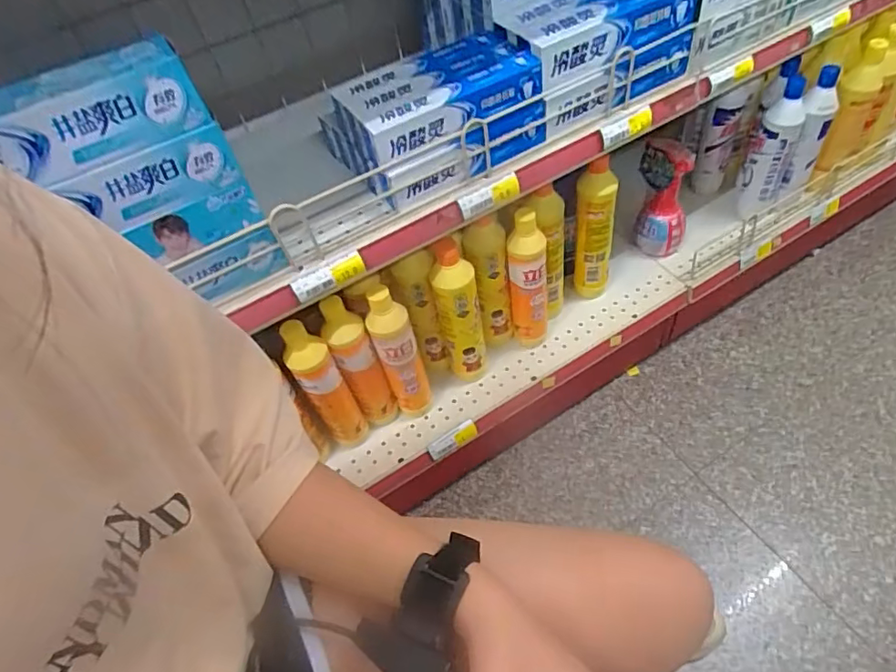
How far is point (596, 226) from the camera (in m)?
0.822
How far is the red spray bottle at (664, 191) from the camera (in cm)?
92.6
